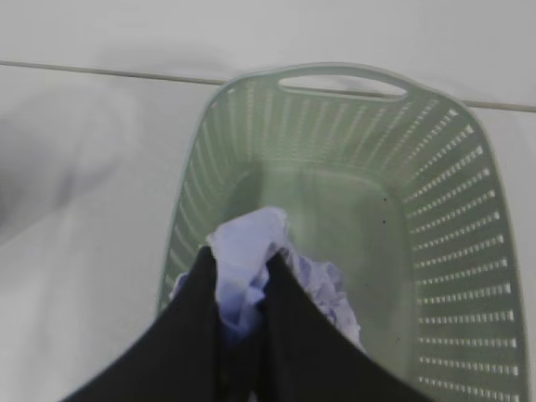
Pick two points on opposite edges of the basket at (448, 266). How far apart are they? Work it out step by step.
True size ≈ 15.7 cm
Edges: (185, 164), (516, 270)
Size in the image = √((516 − 185)² + (270 − 164)²) = 348 px
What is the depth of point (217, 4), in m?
0.351
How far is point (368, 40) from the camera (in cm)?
34.2
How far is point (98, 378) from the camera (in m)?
0.066
